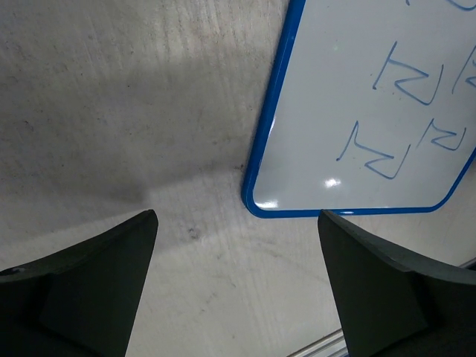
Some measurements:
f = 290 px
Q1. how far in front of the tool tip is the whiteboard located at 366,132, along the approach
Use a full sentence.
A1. The forward distance from the fingertips along the gripper's pointing direction to the whiteboard located at 366,132 is 6.3 centimetres.

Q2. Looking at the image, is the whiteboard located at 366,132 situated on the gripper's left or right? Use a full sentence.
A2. With the gripper as reference, the whiteboard located at 366,132 sits to the right.

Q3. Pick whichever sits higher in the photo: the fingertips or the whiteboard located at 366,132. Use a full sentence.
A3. The whiteboard located at 366,132 is higher in the photo.

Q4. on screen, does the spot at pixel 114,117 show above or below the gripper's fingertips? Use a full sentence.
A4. The spot at pixel 114,117 appears above the gripper's fingertips in the picture.

